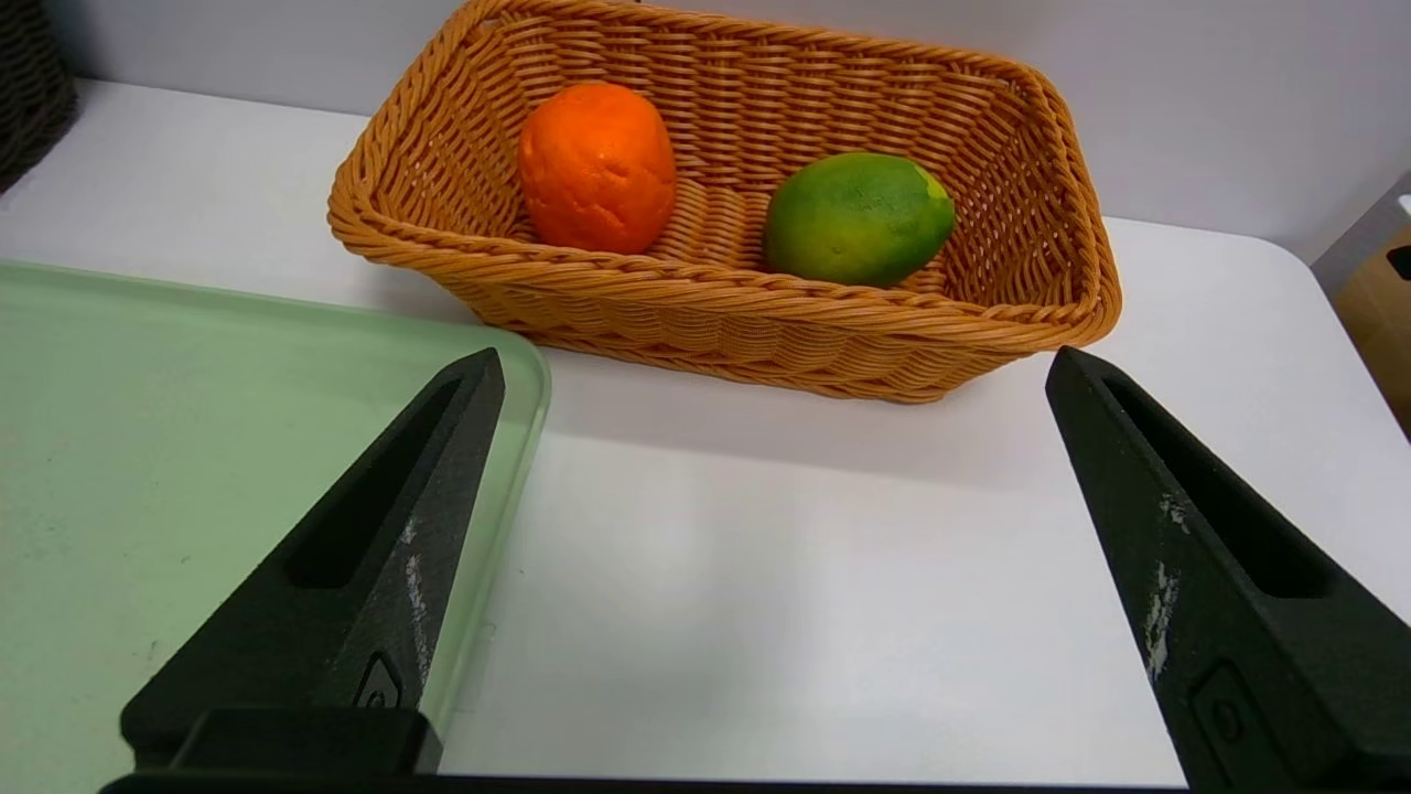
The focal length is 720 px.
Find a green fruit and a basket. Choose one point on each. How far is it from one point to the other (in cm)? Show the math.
Green fruit: pixel (860, 222), depth ≈ 30.9 cm
Basket: pixel (776, 95), depth ≈ 37.7 cm
Offset across the image ≈ 9.0 cm
Depth offset = 37.7 − 30.9 = 6.8 cm
Straight-line distance = √(offset across the image² + depth offset²) = √(9.0² + 6.8²) = 11.3 cm
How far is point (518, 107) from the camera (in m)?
0.376
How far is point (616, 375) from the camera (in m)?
0.344
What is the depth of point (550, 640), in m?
0.261
